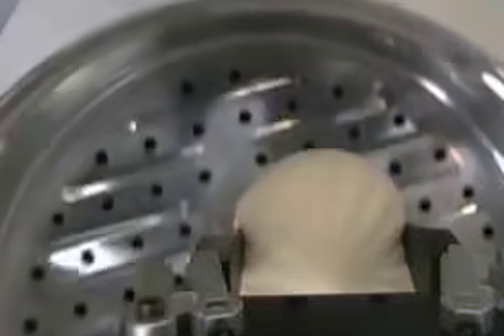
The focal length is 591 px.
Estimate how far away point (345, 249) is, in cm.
22.8
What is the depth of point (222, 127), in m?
0.295
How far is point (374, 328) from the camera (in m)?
0.157
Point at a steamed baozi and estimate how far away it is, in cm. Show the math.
Location: (317, 225)
Edge pixels: (235, 226), (404, 217)
Size in the image = sqrt((404 - 235)**2 + (226 - 217)**2) = 169 px
Real size ~ 6.8 cm
Distance = focal length * real size / size in the image = 591 * 6.8 / 169 = 23.8 cm
